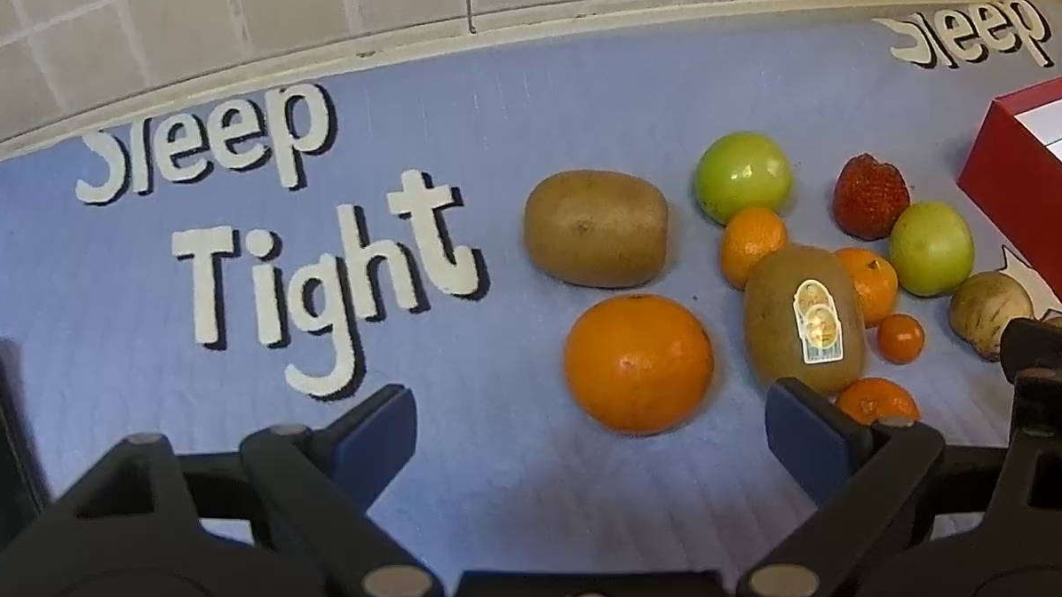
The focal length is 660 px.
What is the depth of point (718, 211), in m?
0.330
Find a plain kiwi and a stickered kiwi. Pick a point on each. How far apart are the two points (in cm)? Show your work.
Plain kiwi: at (597, 228), depth ~ 28.9 cm
Stickered kiwi: at (805, 313), depth ~ 25.1 cm
Offset across the image ~ 8.8 cm
Depth offset = 28.9 - 25.1 = 3.8 cm
Straight-line distance = sqrt(offset across the image**2 + depth offset**2) = sqrt(8.8**2 + 3.8**2) = 9.6 cm
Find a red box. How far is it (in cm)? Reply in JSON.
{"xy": [1058, 224], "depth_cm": 30.0}
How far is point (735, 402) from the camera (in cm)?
27.0
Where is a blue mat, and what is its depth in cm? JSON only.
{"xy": [144, 322], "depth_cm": 27.7}
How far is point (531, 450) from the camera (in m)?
0.255
